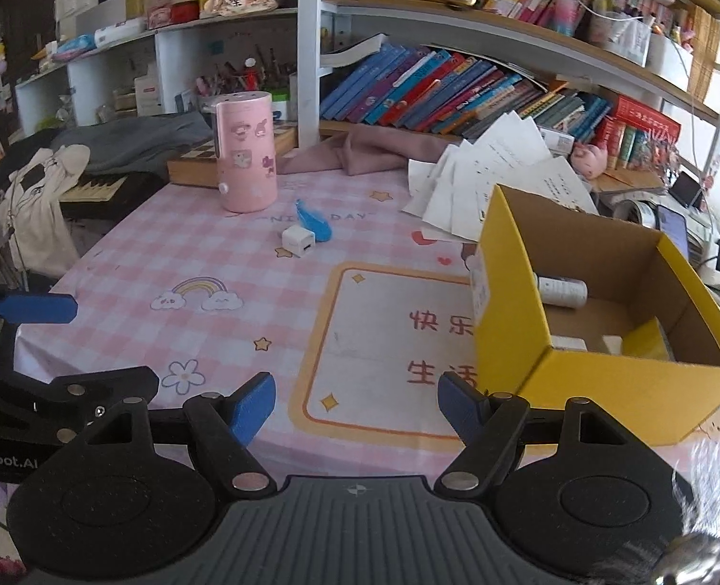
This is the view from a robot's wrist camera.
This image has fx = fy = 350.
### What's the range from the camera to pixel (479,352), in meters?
Around 0.308 m

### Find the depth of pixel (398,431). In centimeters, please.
Around 25.7 cm

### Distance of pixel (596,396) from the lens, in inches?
Around 7.5 in

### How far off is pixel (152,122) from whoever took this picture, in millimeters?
Around 632 mm

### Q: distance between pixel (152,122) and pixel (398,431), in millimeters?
Around 786 mm

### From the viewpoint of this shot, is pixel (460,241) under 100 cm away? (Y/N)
Y

